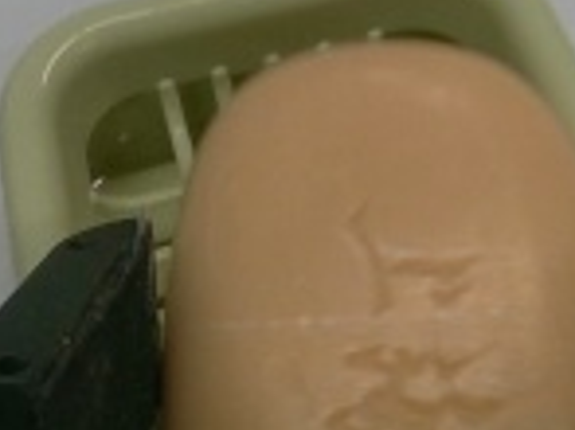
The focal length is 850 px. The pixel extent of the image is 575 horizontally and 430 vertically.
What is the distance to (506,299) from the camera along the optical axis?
7.7cm

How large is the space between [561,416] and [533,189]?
2.2cm

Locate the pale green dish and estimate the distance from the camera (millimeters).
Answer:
(80, 91), 126 millimeters

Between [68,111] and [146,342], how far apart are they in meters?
0.050

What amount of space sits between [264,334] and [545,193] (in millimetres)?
31

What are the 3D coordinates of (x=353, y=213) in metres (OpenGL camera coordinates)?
(0.006, 0.000, -0.082)

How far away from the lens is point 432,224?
80 mm

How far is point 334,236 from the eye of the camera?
0.265 ft

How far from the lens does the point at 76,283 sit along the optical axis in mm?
80

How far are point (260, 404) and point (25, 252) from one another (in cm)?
4.8

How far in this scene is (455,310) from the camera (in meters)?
0.076

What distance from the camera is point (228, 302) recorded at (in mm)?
80

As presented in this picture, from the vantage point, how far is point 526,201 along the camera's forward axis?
0.082m

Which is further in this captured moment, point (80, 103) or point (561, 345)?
point (80, 103)

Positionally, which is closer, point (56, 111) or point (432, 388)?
point (432, 388)

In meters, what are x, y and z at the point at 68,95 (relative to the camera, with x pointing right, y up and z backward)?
(-0.031, 0.017, -0.124)

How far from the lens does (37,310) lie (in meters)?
0.075
